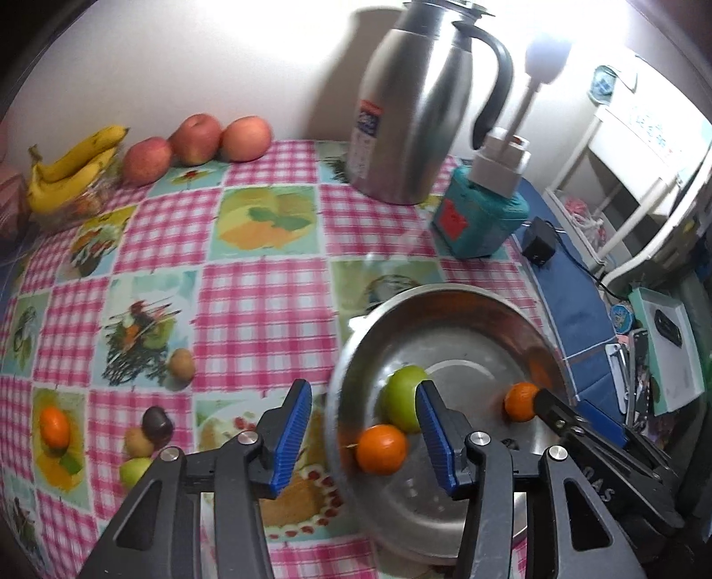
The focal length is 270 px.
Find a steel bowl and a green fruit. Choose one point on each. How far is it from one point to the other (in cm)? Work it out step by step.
Steel bowl: at (473, 342), depth ≈ 24.0 cm
Green fruit: at (399, 393), depth ≈ 17.7 cm
Difference in the image plane ≈ 8.3 cm
Depth difference = 24.0 - 17.7 = 6.3 cm
Distance = √(difference in the image plane² + depth difference²) = √(8.3² + 6.3²) = 10.4 cm
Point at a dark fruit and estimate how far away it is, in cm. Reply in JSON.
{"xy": [156, 425], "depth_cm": 14.1}
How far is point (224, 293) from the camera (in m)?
0.219
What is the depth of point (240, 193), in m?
0.277
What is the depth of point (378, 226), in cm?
28.7
